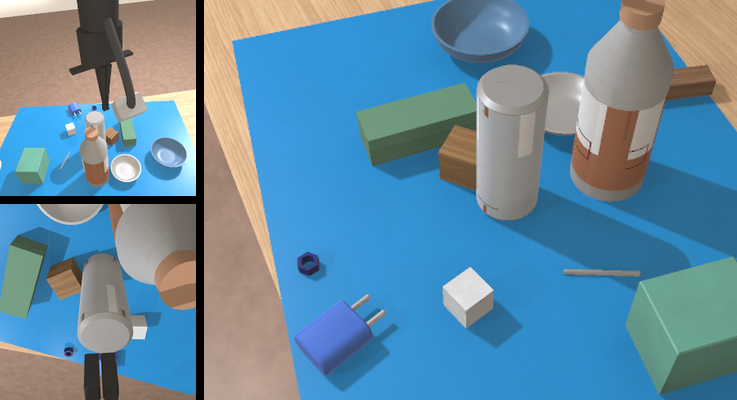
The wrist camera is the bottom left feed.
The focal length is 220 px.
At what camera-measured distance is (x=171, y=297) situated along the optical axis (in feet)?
0.393

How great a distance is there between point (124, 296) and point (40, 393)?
1.842 meters

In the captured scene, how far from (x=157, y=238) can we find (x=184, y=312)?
26.1 centimetres

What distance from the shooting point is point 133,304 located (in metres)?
0.354

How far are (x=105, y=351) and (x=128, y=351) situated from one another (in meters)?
0.209

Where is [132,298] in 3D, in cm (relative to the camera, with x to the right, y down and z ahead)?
(5.3, -0.6, 34.7)

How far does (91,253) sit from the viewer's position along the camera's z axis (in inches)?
11.92

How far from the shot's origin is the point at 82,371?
1.675 meters

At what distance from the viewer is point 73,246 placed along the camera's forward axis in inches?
11.66

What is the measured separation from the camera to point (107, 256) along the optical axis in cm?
29.2

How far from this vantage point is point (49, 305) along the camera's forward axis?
0.353 m

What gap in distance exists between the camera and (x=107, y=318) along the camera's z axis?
0.195 m

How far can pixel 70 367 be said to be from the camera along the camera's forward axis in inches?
64.76

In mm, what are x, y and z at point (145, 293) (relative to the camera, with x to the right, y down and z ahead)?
(72, -12, 342)

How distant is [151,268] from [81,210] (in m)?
0.162

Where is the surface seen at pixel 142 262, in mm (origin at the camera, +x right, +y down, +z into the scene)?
(28, -25, 141)

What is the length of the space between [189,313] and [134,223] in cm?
26.3
